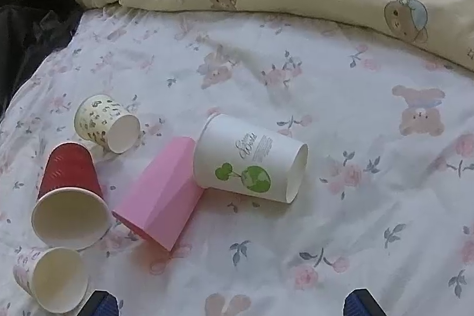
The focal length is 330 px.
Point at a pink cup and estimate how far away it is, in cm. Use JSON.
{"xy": [158, 203], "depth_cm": 27.4}
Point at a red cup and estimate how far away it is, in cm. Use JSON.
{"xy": [71, 215], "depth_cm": 32.5}
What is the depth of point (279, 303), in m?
0.245
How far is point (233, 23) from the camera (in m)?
0.440
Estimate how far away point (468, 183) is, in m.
0.211
